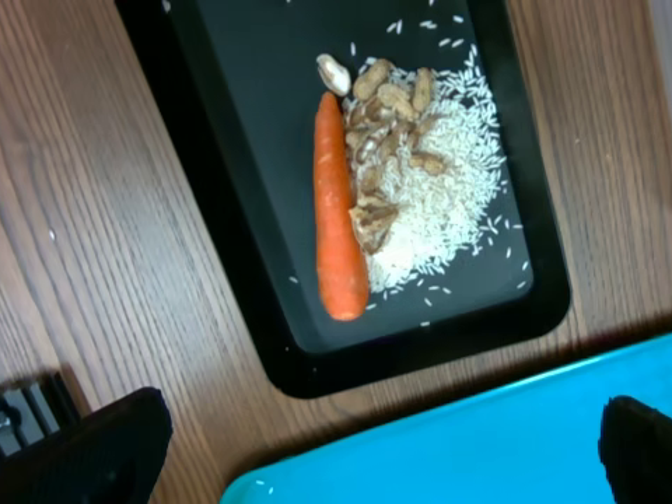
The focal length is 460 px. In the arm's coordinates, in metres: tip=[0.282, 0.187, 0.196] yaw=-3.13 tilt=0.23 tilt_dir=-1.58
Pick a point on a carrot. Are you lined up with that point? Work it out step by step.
Carrot: pixel (339, 259)
Where the gripper would land: (384, 244)
Offset right in the picture ≈ -0.026 m
Offset up in the picture ≈ -0.010 m
Picture right, in the arm's axes = (cos(yaw), sin(yaw)) = (cos(-3.13), sin(-3.13)) = (-1.000, -0.012)
Picture up, in the arm's axes = (-sin(yaw), cos(yaw)) = (0.012, -1.000)
Move = offset right × picture right + offset up × picture up = -0.026 × (-1.000, -0.012) + (-0.010) × (0.012, -1.000) = (0.026, 0.010) m
New position = tip + move = (0.282, 0.187) + (0.026, 0.010) = (0.308, 0.197) m
Length of the move = √(0.026² + 0.010²) = 0.028 m
Lined up (within 0.02 m)? 0.028 ≥ 0.02, so no
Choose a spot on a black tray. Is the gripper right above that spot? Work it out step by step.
Black tray: pixel (227, 51)
Where the gripper would land: (384, 244)
Offset right in the picture ≈ -0.095 m
Offset up in the picture ≈ 0.110 m
Picture right, in the arm's axes = (cos(yaw), sin(yaw)) = (cos(-3.13), sin(-3.13)) = (-1.000, -0.012)
Picture up, in the arm's axes = (-sin(yaw), cos(yaw)) = (0.012, -1.000)
Move = offset right × picture right + offset up × picture up = -0.095 × (-1.000, -0.012) + 0.110 × (0.012, -1.000) = (0.096, -0.109) m
New position = tip + move = (0.282, 0.187) + (0.096, -0.109) = (0.378, 0.078) m
Length of the move = √(0.096² + (-0.109)²) = 0.145 m
Lined up (within 0.02 m)? 0.145 ≥ 0.02, so no
